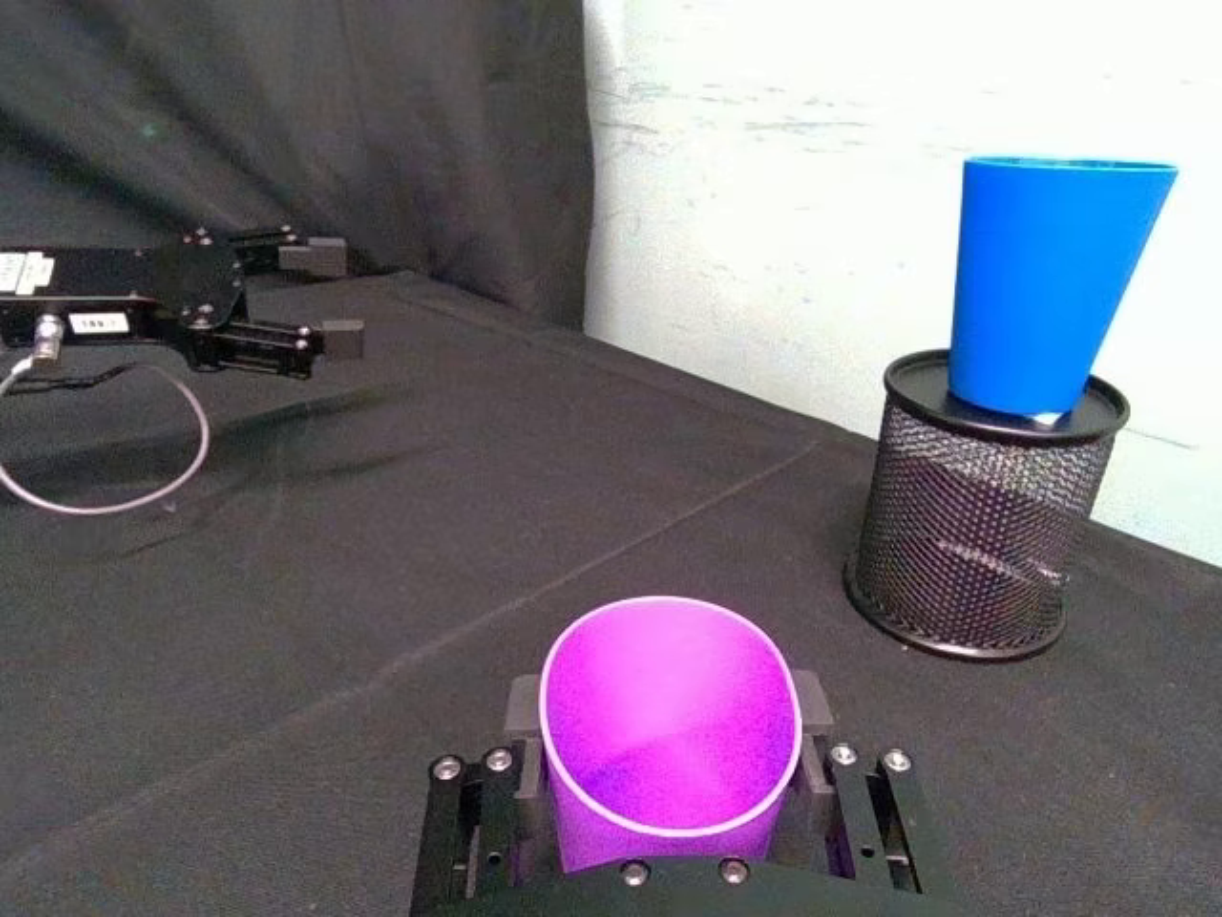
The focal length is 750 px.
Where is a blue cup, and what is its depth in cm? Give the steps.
Location: (1054, 230)
Opposite edges: (1051, 411), (1070, 162)
Span in the image = √((1070 − 1051)² + (411 − 162)²) = 250 px
Actual span ≈ 8.3 cm
Depth = focal length × actual span ÷ span in the image = 750 × 8.3 ÷ 250 = 24.9 cm
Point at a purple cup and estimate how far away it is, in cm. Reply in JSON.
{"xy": [669, 698], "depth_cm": 17.3}
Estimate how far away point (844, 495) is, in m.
0.405
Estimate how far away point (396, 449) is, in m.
0.455
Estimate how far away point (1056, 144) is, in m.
0.579
